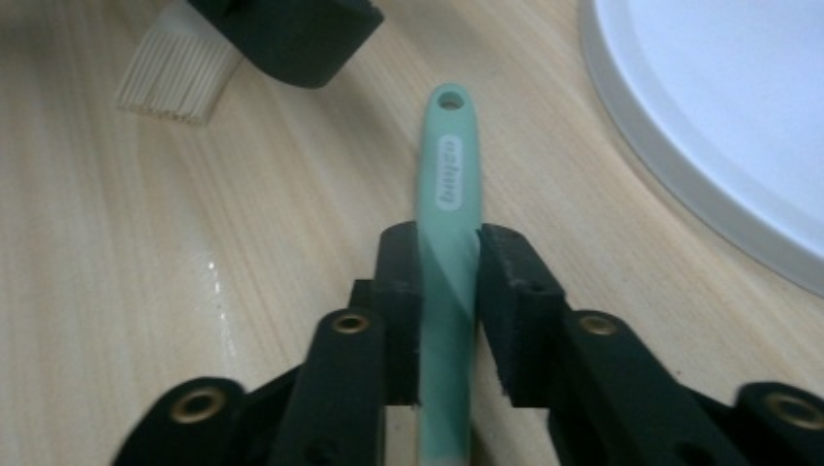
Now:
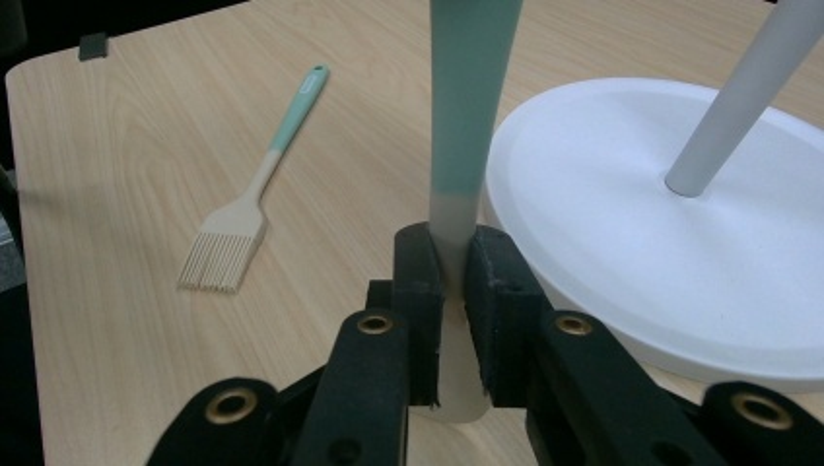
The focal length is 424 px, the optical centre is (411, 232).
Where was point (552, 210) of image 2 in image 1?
[690, 47]
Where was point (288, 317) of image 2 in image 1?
[277, 168]
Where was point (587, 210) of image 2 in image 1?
[746, 52]
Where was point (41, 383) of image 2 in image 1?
out of view
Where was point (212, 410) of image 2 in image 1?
on the gripper
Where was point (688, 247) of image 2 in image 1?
out of view
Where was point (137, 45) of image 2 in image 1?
out of view
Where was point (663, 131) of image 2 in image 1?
out of view
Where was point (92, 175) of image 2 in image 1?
out of view
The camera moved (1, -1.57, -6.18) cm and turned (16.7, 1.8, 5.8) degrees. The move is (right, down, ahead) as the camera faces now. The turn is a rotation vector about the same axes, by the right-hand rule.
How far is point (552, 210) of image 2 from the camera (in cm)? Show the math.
Match in image 1: (690, 47)
Lens distortion: small
Corrected for the turn = (690, 47) rotated by (-16.7, -1.8, -5.8) degrees = (637, 160)
Disparity in x = 637 - 552 = 85 px
Pixels from centre = 637 - 411 = 226 px
Depth = (focal length * move right - pixels from centre * move ahead) / disparity = (424 * 1 - 226 * (-6.18)) / 85 = (424 - (-1396.68)) / 85 = 1820.68 / 85 = 21.4 cm
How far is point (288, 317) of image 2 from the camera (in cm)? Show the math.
Match in image 1: (277, 168)
Lens distortion: small
Corrected for the turn = (277, 168) rotated by (-16.7, -1.8, -5.8) degrees = (262, 307)
Disparity in x = 262 - 288 = -26 px
Pixels from centre = 262 - 411 = -149 px
Depth = (focal length * move right - pixels from centre * move ahead) / disparity = (424 * 1 - (-149) * (-6.18)) / (-26) = (424 - 920.82) / (-26) = -496.82 / (-26) = 19.1 cm
